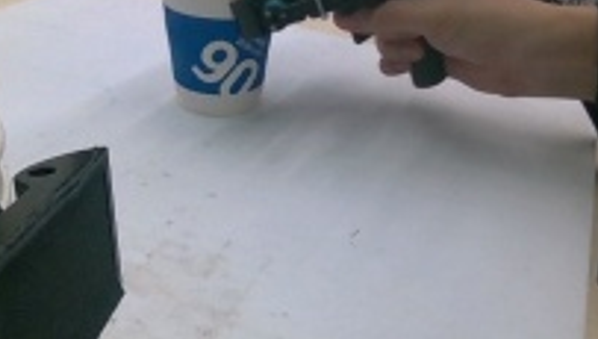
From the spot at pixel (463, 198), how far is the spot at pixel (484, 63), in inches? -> 3.5 inches
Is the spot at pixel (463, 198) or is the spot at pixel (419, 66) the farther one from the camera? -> the spot at pixel (419, 66)
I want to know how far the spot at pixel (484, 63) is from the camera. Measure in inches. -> 15.3 inches
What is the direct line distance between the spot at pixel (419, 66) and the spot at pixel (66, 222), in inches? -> 14.1 inches
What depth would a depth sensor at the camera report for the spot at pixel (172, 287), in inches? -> 11.1 inches
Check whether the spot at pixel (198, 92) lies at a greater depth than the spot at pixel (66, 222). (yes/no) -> yes
